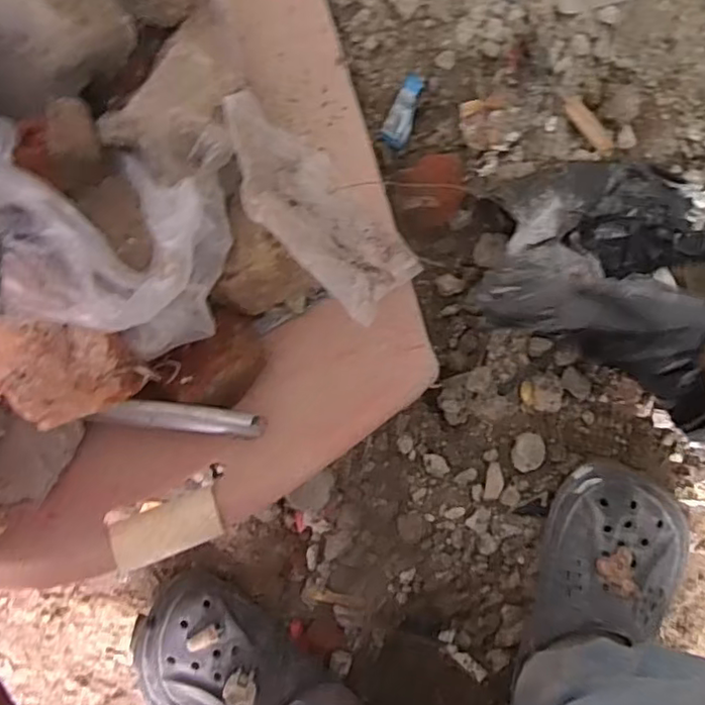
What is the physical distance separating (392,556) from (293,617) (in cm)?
10.0

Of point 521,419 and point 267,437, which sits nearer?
point 267,437

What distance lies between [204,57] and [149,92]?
0.187ft

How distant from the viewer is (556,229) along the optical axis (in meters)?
0.45

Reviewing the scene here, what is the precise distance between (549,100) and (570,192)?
0.07 metres

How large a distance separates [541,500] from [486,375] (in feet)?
0.42

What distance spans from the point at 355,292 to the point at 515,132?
18.4 centimetres

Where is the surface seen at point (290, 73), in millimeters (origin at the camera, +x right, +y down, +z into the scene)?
(-44, -196, 445)

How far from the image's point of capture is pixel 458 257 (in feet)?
1.69

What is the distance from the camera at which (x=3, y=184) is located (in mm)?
328

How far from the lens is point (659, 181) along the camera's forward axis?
1.604 ft

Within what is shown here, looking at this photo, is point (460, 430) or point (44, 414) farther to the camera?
point (460, 430)

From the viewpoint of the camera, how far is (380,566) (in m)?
0.54

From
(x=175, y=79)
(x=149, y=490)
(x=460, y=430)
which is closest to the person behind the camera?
(x=175, y=79)

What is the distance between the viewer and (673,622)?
0.56 meters

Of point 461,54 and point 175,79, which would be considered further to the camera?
point 461,54

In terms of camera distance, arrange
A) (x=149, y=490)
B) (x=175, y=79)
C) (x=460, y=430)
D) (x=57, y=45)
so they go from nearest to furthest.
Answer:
(x=57, y=45), (x=175, y=79), (x=149, y=490), (x=460, y=430)

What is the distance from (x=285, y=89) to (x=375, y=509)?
33.2 centimetres

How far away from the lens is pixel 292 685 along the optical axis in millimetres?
485

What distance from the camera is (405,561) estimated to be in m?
0.54

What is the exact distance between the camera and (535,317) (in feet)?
1.24

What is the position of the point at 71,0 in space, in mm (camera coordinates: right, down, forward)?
(-151, -189, 340)

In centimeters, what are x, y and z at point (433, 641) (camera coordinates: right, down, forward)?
(7.1, 25.3, 55.4)
